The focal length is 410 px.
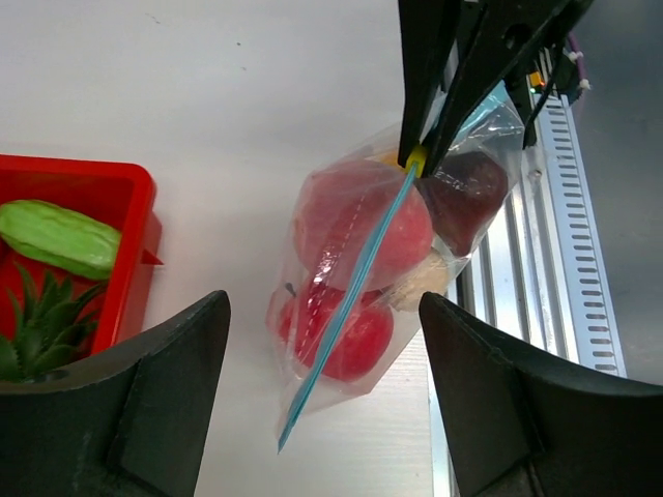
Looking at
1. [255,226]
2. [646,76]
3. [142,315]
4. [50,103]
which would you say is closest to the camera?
[142,315]

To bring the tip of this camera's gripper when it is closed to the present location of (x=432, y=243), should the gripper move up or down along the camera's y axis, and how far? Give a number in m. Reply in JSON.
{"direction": "up", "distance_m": 0.024}

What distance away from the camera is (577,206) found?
401 mm

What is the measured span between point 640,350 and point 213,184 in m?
0.420

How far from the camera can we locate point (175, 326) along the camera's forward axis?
106 mm

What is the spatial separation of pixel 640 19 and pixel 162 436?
2.184ft

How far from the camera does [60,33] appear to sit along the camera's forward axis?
0.450 metres

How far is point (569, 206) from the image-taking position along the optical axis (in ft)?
1.315

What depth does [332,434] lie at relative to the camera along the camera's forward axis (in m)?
0.321

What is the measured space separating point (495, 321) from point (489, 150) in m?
0.200

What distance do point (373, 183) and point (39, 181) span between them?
0.277 metres

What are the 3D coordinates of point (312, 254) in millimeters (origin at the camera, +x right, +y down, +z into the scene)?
(-11, 1, 208)

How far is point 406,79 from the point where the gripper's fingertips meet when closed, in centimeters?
9.2

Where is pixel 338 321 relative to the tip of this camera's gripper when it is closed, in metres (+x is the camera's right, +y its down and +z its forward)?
(0.004, 0.012, 0.032)

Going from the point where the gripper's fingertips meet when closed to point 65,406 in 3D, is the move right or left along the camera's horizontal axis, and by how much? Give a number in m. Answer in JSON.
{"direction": "left", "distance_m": 0.036}

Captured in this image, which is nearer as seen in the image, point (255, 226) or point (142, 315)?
point (142, 315)

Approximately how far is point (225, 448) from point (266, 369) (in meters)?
0.068

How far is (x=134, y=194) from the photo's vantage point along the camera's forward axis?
30.1 cm

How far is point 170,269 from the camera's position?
0.362 m

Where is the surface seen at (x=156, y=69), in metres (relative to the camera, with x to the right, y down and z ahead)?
(-0.193, -0.200, 0.439)

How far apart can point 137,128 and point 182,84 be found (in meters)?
0.070

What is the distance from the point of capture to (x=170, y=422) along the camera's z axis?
9.4cm

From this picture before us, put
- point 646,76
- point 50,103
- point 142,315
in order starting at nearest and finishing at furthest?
point 142,315 < point 50,103 < point 646,76

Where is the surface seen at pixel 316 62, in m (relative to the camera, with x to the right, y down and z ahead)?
(-0.019, -0.213, 0.451)

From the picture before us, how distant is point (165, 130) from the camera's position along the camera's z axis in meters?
0.412

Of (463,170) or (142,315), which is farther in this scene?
(142,315)
